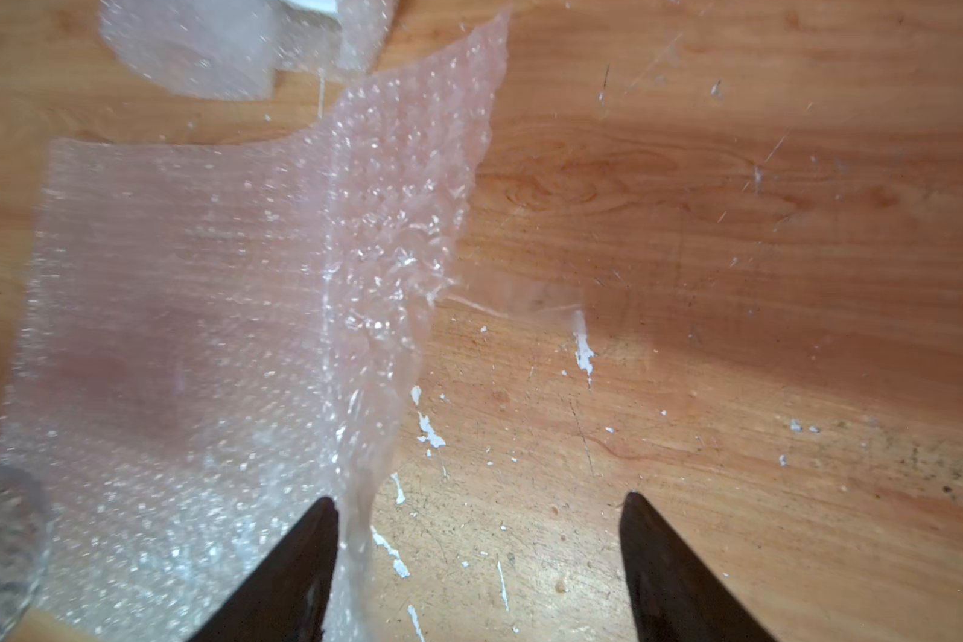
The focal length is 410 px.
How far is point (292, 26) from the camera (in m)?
0.250
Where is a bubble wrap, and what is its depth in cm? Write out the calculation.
Location: (201, 32)
Edges: (101, 16), (392, 16)
Size in the image = 392 - 101 = 291 px
Real size ≈ 15.5 cm
Depth = focal length · real size / size in the image = 410 · 15.5 / 291 = 21.8 cm
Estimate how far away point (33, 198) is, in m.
0.321
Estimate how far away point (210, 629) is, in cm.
6.1
